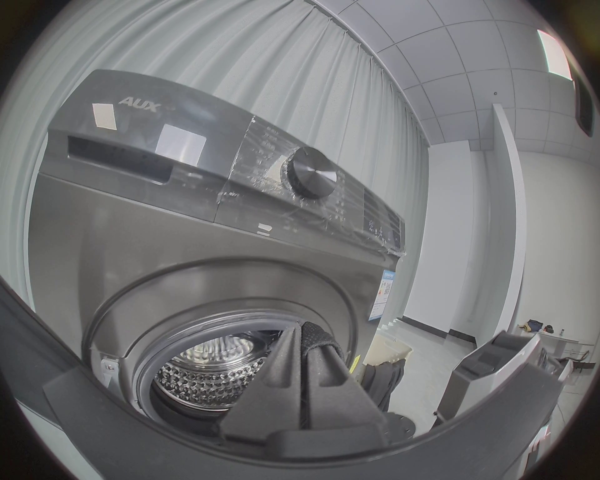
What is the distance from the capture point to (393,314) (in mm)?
1829

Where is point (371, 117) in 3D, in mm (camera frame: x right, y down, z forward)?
(615, -1032, 1103)

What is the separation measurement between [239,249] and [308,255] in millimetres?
90

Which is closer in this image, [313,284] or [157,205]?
[157,205]

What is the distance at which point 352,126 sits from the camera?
980 mm

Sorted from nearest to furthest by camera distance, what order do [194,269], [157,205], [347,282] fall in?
[157,205], [194,269], [347,282]

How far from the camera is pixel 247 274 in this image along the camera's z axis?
0.586 ft

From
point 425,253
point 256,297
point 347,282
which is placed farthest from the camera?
point 425,253

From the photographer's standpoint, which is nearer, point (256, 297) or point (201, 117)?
point (201, 117)

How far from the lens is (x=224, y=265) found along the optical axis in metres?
0.162

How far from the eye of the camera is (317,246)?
0.708 ft

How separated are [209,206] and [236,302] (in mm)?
113

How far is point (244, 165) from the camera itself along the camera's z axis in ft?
0.484

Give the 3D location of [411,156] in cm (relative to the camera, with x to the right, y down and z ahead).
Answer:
(137.3, -100.9, 159.9)

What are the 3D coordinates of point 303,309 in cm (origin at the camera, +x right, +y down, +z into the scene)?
(0.7, 10.5, 23.2)

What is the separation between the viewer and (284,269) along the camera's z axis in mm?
202

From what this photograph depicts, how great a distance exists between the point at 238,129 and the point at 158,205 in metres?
0.110

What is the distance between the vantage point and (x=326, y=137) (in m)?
0.874

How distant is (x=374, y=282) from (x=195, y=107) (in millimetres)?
397

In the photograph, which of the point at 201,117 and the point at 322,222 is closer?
the point at 201,117

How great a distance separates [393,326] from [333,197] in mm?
2366

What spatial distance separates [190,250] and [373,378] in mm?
698

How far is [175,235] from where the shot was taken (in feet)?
0.419
